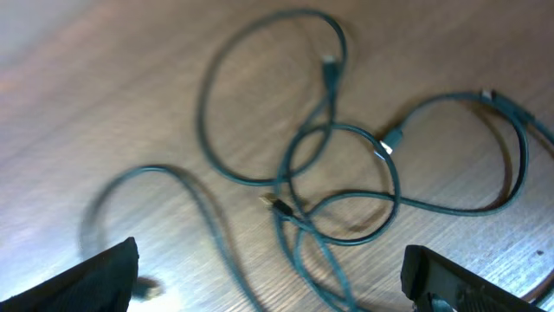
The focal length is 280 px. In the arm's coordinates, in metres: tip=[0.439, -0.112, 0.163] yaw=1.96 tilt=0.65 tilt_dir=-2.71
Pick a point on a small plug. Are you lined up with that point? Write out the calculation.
Small plug: at (389, 142)
Going straight down, the gripper lands at: (280, 233)
Error right in the picture ≈ 0.104 m
Error up in the picture ≈ 0.084 m
Picture right, in the arm's axes = (cos(yaw), sin(yaw)) = (cos(1.96), sin(1.96)) = (-0.379, 0.925)
Picture up, in the arm's axes = (-sin(yaw), cos(yaw)) = (-0.925, -0.379)
Move = error right × picture right + error up × picture up = 0.104 × (-0.379, 0.925) + 0.084 × (-0.925, -0.379) = (-0.117, 0.064) m
Goal = tip + move = (0.439, -0.112) + (-0.117, 0.064) = (0.322, -0.048) m
Length of the move = √((-0.117)² + 0.064²) = 0.133 m
Lined up (within 0.02 m)? 0.133 ≥ 0.02, so no
